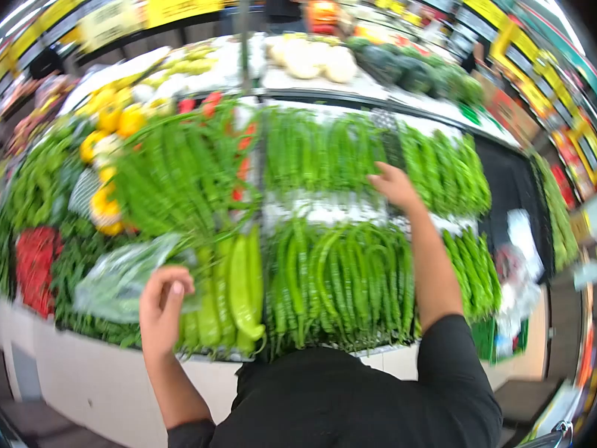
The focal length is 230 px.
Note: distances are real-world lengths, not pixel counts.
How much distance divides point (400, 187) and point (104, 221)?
2.297ft

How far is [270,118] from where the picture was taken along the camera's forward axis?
667mm

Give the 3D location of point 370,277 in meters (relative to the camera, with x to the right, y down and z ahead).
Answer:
(0.163, 0.120, 0.493)

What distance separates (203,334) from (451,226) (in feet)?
2.518

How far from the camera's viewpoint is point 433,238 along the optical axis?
14.75 inches

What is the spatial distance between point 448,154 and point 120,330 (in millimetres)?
1026

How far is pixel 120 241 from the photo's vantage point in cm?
44.5

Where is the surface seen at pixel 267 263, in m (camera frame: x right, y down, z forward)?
(-0.070, 0.092, 0.521)

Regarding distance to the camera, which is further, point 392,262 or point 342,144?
point 342,144

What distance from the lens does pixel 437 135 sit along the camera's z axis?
61.7 centimetres

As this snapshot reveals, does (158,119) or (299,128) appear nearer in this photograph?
(158,119)

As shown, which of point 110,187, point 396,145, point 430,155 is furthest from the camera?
point 396,145

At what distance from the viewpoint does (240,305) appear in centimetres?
42.2

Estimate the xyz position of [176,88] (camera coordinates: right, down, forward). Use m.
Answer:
(-0.430, -0.493, 0.635)

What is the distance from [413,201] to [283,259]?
299 millimetres

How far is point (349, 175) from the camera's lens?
636mm

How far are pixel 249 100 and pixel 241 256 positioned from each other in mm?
485

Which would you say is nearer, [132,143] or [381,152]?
[132,143]

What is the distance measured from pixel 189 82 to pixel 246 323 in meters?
0.821

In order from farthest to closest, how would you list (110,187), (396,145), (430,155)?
1. (396,145)
2. (430,155)
3. (110,187)

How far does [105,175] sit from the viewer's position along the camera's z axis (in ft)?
1.489

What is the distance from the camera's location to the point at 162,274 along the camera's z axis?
0.254 m

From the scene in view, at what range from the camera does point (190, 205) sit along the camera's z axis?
42.7cm
